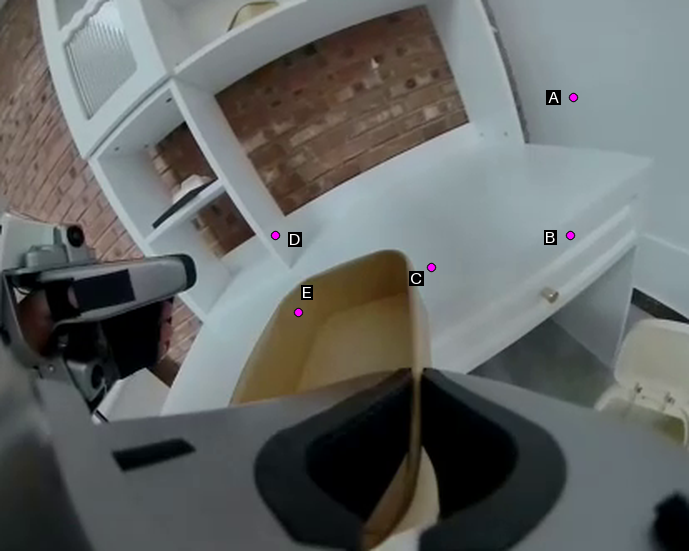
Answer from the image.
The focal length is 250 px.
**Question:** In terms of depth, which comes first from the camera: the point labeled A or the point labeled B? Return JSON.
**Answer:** {"value": "point labeled B"}

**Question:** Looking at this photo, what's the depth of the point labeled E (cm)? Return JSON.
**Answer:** {"value_cm": 20.5}

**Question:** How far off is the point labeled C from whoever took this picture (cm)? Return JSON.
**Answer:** {"value_cm": 34.4}

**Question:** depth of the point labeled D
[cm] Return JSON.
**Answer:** {"value_cm": 65.1}

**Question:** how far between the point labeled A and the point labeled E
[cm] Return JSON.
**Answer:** {"value_cm": 101.1}

